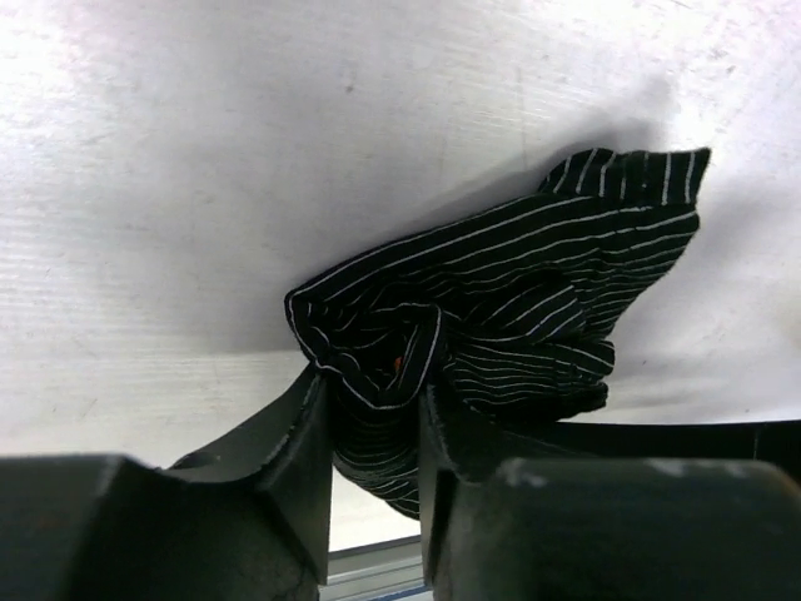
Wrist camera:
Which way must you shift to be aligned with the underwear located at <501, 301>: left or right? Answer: right
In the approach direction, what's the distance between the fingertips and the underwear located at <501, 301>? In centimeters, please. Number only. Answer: 1.5
